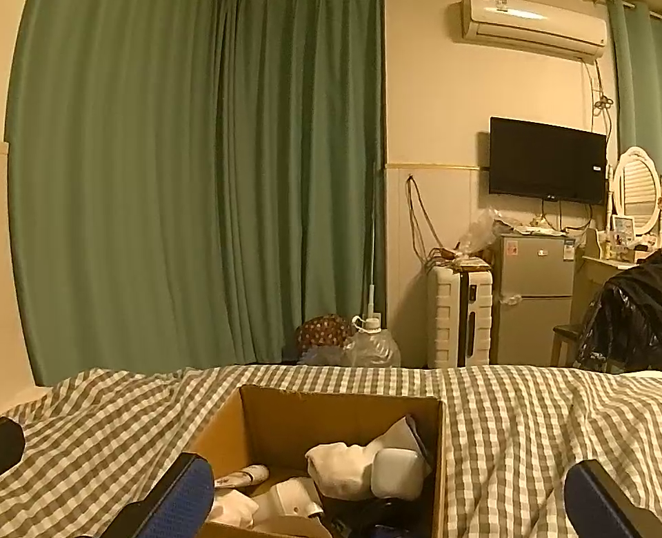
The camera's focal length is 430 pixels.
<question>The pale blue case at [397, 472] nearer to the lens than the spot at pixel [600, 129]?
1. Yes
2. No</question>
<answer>1</answer>
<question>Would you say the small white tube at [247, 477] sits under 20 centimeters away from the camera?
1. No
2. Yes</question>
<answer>1</answer>
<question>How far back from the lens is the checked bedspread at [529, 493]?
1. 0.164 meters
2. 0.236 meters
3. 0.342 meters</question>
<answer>3</answer>
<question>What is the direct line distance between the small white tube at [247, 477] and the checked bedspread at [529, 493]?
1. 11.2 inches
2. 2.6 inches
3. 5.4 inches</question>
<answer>1</answer>
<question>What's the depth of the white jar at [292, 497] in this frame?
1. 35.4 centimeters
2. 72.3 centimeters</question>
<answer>1</answer>
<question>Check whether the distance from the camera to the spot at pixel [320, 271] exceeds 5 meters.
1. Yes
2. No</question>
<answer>2</answer>
